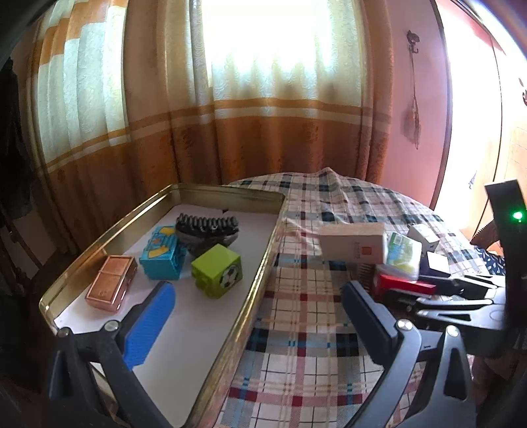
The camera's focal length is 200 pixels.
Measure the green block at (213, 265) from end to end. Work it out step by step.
Actual size: about 4.3 cm
Edge pixels: (203, 253), (231, 287)
Apparent size = sqrt((231 - 203)^2 + (287 - 253)^2) = 44 px
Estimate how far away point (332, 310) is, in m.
0.18
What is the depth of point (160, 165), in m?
0.66
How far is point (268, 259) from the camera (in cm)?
17.9
